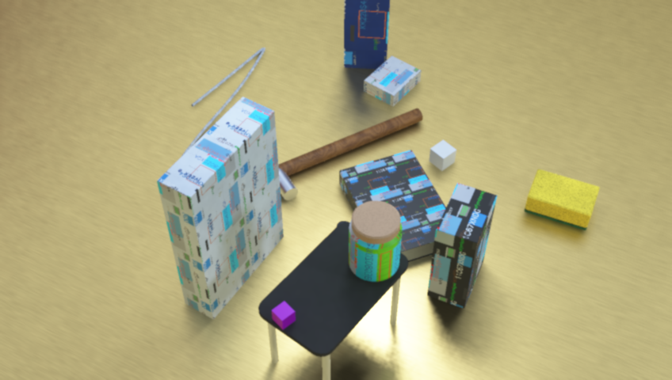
From the camera, how far is the box located at (392, 81) in m?
1.65 metres.
What's the z-distance of the sponge located at (561, 199) from the camera in m?
1.44 metres.
how far past the jar located at (375, 241) is the surface at (292, 260), depth-wise
Answer in m.
0.28 metres.
From the camera, how far is the surface at (232, 149) in m?
1.18 metres.
Find the distance between the surface at (380, 372) and the camera. Answer in m.
1.28 metres.
How far is the surface at (9, 14) from me, looking through this camera in m?
1.82 metres.
How far does the camera sit from the surface at (368, 36) in m?
1.65 metres.
How far is the surface at (60, 220) from me, looking through this camera in m?
1.47 metres.
